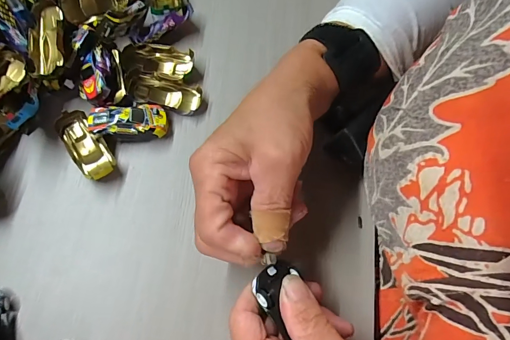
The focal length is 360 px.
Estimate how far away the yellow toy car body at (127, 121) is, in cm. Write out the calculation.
Edges: (86, 121), (168, 121)
True span ≈ 6.7 cm
Span in pixels = 168 - 86 = 82 px
Distance = focal length · true span / span in pixels = 360 · 6.7 / 82 = 29.4 cm
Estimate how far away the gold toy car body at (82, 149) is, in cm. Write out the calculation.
Edges: (64, 111), (104, 177)
True span ≈ 6.4 cm
Span in pixels = √((104 - 64)² + (177 - 111)²) = 77 px
Distance = focal length · true span / span in pixels = 360 · 6.4 / 77 = 29.9 cm
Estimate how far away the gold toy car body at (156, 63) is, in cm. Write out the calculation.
Edges: (120, 55), (193, 66)
True span ≈ 6.6 cm
Span in pixels = √((193 - 120)² + (66 - 55)²) = 74 px
Distance = focal length · true span / span in pixels = 360 · 6.6 / 74 = 32.1 cm
